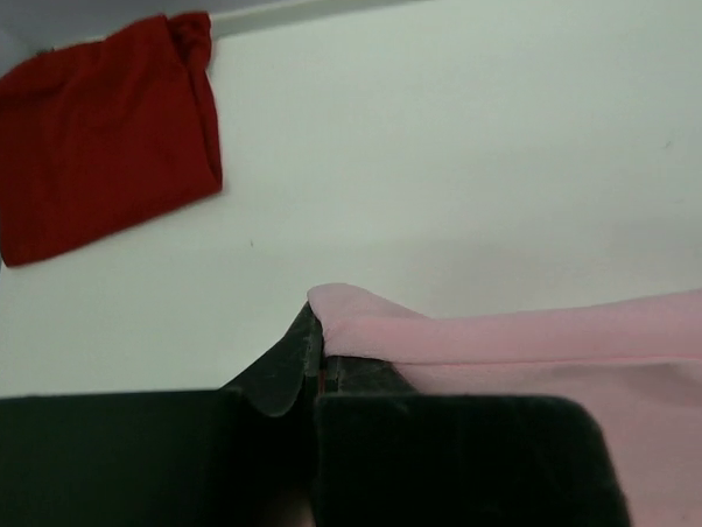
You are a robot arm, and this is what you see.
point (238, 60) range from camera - 18.9 in
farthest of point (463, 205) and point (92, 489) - point (463, 205)
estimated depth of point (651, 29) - 15.8 in
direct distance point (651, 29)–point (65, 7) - 23.5 in
